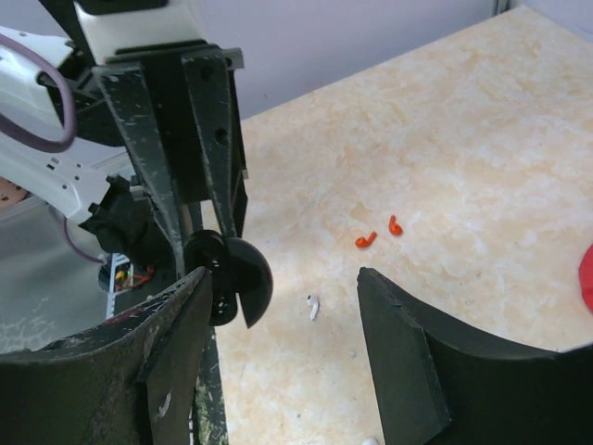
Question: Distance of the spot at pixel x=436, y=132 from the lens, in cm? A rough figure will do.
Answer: 57 cm.

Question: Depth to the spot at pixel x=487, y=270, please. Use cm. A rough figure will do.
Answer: 43 cm.

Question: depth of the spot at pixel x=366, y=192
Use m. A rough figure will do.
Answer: 0.55 m.

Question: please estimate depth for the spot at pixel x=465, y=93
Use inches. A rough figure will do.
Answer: 24 in.

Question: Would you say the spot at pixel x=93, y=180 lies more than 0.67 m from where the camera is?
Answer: No.

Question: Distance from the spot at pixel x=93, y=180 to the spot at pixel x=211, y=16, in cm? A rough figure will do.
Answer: 38 cm.

